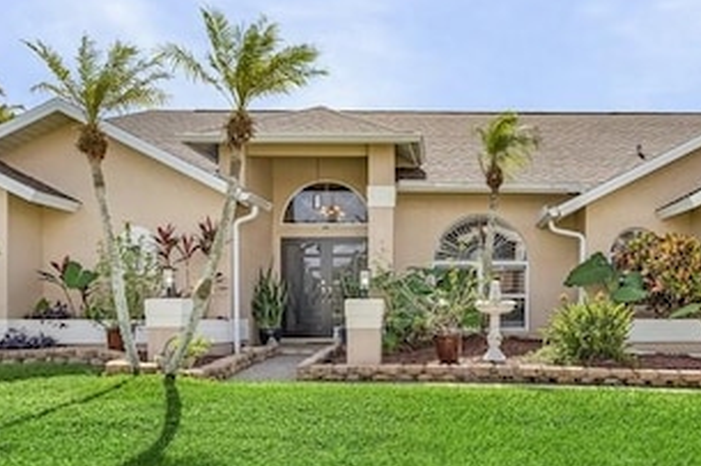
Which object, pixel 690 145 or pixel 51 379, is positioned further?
pixel 690 145

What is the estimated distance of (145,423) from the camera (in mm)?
7736

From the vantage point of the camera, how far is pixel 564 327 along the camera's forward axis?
34.5 feet

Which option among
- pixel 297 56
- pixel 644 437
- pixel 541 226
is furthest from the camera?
pixel 541 226

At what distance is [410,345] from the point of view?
507 inches

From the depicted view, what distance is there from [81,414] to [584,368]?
20.7 feet

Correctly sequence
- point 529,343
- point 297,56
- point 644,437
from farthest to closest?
point 529,343 > point 297,56 > point 644,437

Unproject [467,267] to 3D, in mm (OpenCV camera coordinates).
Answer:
(2645, 773, 15849)

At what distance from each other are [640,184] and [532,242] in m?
2.83

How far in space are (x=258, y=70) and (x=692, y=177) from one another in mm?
9680

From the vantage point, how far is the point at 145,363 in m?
11.6

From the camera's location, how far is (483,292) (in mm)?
13846

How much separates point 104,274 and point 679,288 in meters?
10.6

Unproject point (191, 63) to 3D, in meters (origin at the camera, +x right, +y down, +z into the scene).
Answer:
(-2.07, -2.30, 10.66)

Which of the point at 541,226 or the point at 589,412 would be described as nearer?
the point at 589,412

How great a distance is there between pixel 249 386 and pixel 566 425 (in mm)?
4080

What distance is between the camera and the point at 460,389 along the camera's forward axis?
8.79 metres

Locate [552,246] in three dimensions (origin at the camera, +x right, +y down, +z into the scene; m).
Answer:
(4.62, 0.31, 15.88)

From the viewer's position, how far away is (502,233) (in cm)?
1623

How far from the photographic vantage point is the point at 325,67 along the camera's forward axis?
34.5 feet

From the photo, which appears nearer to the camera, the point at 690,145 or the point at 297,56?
the point at 297,56

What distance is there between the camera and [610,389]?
875 cm

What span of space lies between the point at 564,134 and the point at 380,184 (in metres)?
6.66
